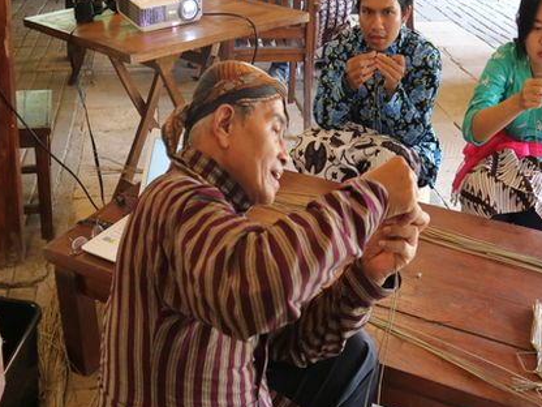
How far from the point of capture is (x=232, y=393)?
1.34 metres

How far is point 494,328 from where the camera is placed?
1.81 meters

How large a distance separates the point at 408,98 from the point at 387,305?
1045mm

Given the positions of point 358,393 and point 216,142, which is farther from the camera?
point 358,393

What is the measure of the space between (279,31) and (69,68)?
1654mm

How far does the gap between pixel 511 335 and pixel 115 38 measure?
186 centimetres

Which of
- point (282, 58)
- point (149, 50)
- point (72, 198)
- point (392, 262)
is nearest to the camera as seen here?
point (392, 262)

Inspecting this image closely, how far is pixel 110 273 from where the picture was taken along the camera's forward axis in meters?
2.03

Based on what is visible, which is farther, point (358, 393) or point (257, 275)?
point (358, 393)

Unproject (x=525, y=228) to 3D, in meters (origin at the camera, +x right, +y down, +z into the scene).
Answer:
(0.65, 0.07, 2.24)

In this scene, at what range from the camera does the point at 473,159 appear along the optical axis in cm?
269

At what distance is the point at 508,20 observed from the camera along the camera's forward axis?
6718mm

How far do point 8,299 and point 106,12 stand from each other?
5.22 ft

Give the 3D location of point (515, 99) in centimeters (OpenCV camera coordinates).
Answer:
(66, -28, 239)

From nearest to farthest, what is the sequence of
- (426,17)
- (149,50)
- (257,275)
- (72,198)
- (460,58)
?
(257,275) → (149,50) → (72,198) → (460,58) → (426,17)

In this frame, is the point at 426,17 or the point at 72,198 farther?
the point at 426,17

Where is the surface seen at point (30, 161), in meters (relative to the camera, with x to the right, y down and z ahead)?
(-1.07, -0.19, 3.85)

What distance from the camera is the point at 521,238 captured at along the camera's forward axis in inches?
85.8

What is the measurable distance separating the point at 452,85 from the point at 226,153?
401 centimetres

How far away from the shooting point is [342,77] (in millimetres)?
2766

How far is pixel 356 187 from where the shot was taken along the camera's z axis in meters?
1.20

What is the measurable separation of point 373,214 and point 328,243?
3.6 inches

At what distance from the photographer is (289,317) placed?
1148 mm
